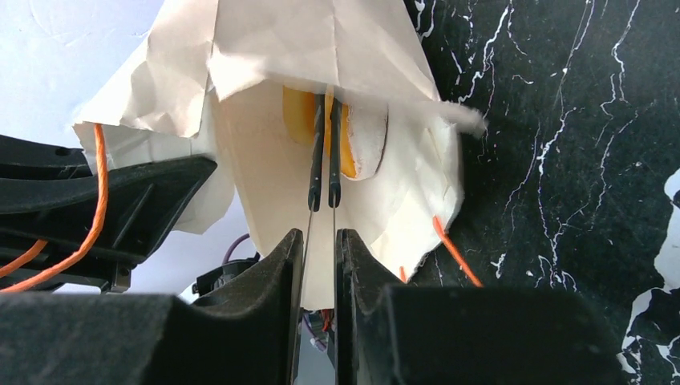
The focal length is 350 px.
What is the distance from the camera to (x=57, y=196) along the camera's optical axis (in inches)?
6.96

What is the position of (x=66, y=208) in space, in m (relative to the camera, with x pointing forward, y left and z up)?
(0.192, 0.153, -0.007)

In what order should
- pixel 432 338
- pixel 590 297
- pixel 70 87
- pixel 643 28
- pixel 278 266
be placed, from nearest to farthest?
pixel 432 338
pixel 278 266
pixel 643 28
pixel 590 297
pixel 70 87

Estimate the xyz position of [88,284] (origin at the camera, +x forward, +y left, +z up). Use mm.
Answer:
(210, 154, -54)

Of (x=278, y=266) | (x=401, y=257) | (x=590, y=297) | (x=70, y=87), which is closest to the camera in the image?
(x=278, y=266)

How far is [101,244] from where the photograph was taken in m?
0.203

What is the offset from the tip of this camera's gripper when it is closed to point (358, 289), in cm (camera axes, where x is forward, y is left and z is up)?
(-6.8, -1.3, -0.5)

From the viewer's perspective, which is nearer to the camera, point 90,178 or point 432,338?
point 432,338

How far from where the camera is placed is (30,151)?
0.189 m

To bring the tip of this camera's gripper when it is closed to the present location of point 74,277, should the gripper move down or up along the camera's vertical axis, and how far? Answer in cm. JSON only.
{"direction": "down", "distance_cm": 3.0}

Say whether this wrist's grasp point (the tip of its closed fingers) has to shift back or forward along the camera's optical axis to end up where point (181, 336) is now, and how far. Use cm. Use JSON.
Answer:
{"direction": "back", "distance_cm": 10.8}

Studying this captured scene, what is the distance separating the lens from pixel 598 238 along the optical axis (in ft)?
0.493

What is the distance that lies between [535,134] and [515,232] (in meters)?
0.053

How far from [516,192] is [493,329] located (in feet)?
0.573

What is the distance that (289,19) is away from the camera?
0.157 m

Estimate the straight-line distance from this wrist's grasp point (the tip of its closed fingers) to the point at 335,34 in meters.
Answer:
0.092

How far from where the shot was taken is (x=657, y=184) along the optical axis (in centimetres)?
13.0

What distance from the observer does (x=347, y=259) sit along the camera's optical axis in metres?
0.107

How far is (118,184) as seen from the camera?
18.9 cm

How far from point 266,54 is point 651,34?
5.83 inches

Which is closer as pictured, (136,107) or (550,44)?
(136,107)

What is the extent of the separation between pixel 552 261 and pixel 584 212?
30 mm

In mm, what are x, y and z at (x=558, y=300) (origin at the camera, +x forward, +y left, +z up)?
(34, -22, -10)

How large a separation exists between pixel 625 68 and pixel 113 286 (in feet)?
0.929

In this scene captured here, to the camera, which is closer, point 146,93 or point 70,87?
point 146,93

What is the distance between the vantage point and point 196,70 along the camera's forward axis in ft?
0.453

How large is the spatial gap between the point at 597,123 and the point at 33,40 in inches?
26.45
